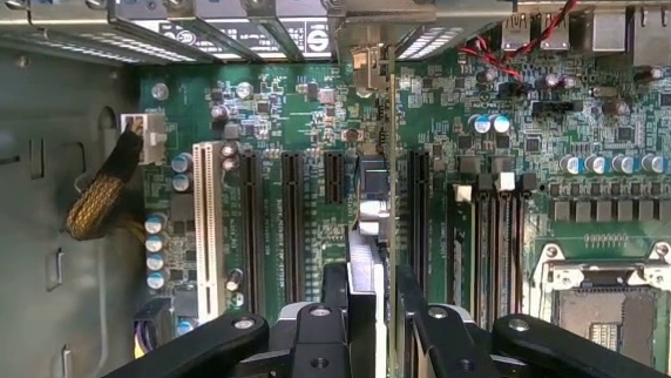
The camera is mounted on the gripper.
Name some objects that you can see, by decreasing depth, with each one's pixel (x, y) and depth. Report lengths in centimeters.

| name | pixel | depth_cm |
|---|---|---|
| blue capacitor | [182, 162] | 22.2 |
| black memory slot | [418, 169] | 22.1 |
| black expansion slot | [333, 162] | 21.9 |
| black memory slot | [251, 183] | 21.9 |
| white expansion slot | [207, 167] | 21.6 |
| black expansion slot | [292, 162] | 21.6 |
| white power connector | [154, 135] | 20.8 |
| black cable bundle | [86, 220] | 16.1 |

